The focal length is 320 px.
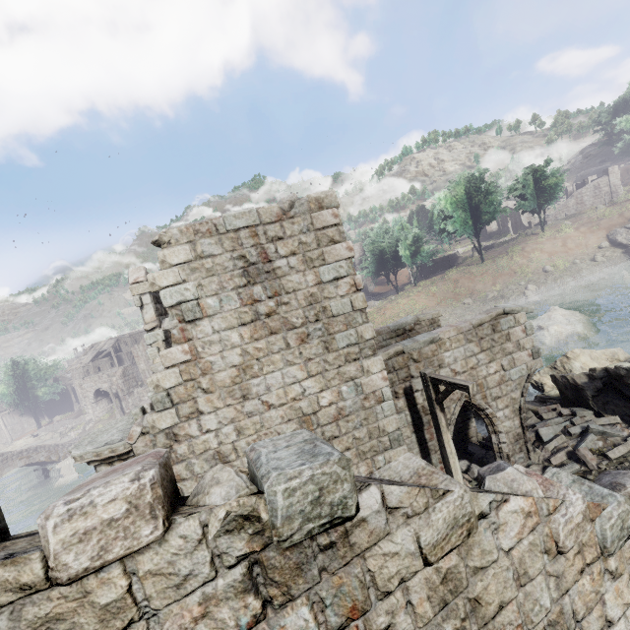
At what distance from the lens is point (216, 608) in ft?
7.13

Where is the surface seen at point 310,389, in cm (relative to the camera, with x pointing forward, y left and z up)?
(760, 11, -179)

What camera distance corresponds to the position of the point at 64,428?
47500mm

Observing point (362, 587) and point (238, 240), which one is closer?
point (362, 587)

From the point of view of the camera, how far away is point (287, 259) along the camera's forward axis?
7.36 m

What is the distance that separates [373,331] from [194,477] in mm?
5334

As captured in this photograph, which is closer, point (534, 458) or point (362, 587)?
point (362, 587)

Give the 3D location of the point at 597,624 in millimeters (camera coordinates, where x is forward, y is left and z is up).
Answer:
(3783, -3387, -3718)

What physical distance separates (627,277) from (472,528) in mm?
42497

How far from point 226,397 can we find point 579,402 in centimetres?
1325

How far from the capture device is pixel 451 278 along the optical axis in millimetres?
42688

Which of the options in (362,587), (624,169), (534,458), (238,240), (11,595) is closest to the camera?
(11,595)

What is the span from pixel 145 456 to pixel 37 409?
262 feet

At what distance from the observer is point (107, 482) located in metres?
2.02

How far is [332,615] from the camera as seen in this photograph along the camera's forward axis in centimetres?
248

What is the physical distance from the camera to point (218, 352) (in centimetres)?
706

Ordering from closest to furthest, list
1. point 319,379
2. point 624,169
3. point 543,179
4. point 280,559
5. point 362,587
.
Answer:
point 280,559 < point 362,587 < point 319,379 < point 543,179 < point 624,169

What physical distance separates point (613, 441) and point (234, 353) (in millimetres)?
12092

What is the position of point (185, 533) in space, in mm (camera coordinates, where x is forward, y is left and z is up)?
(2123, 872, -1470)

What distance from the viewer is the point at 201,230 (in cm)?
689

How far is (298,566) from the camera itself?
2.39 m

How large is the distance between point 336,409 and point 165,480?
5.77 meters

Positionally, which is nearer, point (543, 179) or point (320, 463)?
point (320, 463)
